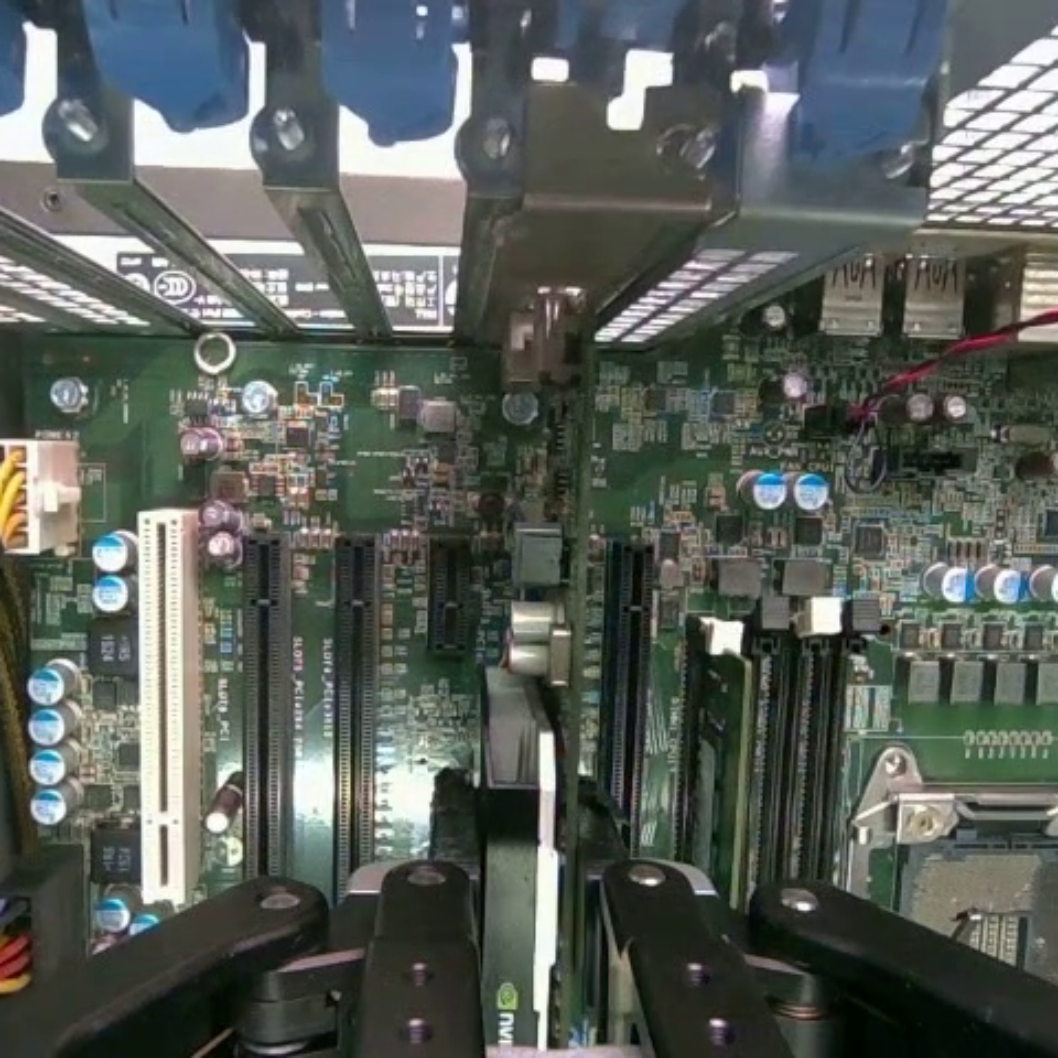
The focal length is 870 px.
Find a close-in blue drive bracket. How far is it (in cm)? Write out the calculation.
Position in the image: (168, 54)
Edges: (98, 66), (247, 66)
Span in pixels = 247 - 98 = 149 px
True span: about 1.3 cm
Depth = focal length * true span / span in pixels = 870 * 1.3 / 149 = 7.6 cm
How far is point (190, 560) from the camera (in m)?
0.189
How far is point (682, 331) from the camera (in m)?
0.172
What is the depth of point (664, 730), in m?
0.204
